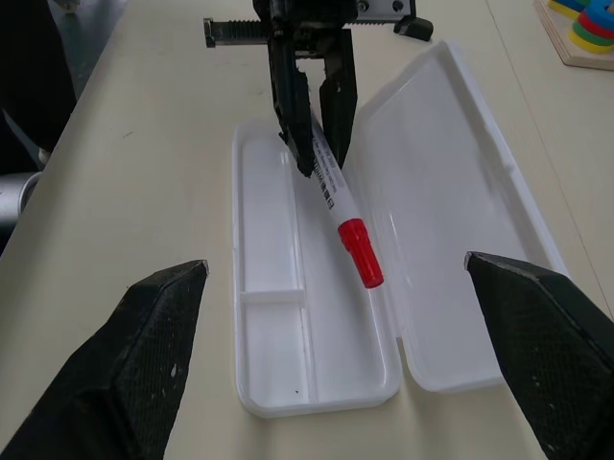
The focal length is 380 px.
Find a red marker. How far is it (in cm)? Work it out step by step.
Pixel: (327, 172)
Endpoints: (314, 140), (376, 287)
Size in the image = sqrt((376 - 314)^2 + (287 - 140)^2) = 160 px
True size ≈ 8.4 cm
Depth = focal length * true size / size in the image = 380 * 8.4 / 160 = 19.9 cm
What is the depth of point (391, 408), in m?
0.206
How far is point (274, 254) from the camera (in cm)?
23.9
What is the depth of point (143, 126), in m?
0.278
